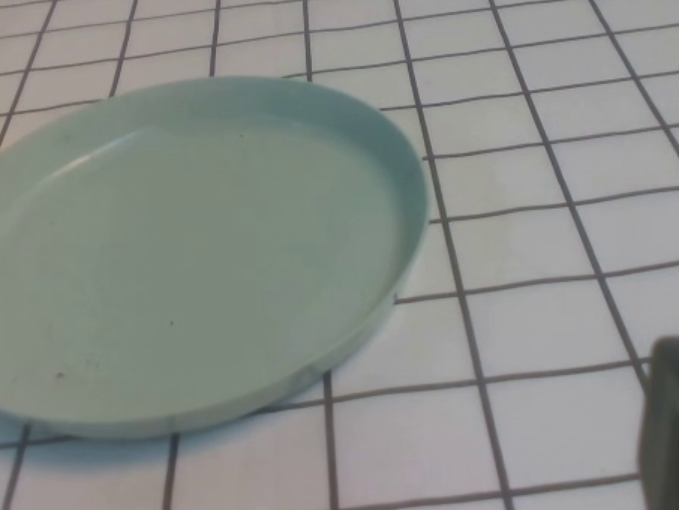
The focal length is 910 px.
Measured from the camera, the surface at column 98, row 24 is 20.2 inches away.
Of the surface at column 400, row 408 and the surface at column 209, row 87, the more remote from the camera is the surface at column 209, row 87.
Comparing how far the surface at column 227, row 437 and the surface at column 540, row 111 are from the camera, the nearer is the surface at column 227, row 437.
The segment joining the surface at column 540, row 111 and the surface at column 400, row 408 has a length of 6.7 inches.
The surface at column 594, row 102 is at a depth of 15.5 inches.
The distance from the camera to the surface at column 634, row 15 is 17.5 inches.
